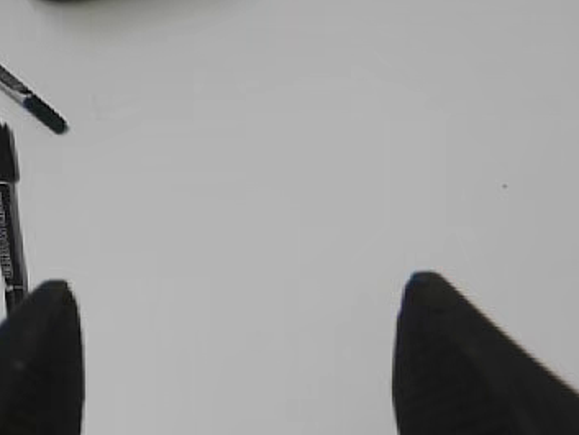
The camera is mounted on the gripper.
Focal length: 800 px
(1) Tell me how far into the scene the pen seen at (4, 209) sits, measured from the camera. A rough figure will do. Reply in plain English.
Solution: I'd estimate 40 centimeters.
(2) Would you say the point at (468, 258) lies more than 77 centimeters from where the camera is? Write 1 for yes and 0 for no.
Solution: 0
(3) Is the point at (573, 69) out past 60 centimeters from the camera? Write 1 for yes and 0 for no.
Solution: 0
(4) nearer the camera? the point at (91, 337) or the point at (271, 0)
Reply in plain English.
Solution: The closer one is the point at (91, 337).
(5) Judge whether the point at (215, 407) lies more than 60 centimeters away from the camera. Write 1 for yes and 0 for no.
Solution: 0
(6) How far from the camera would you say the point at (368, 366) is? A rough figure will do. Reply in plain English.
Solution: It's 37 centimeters away.
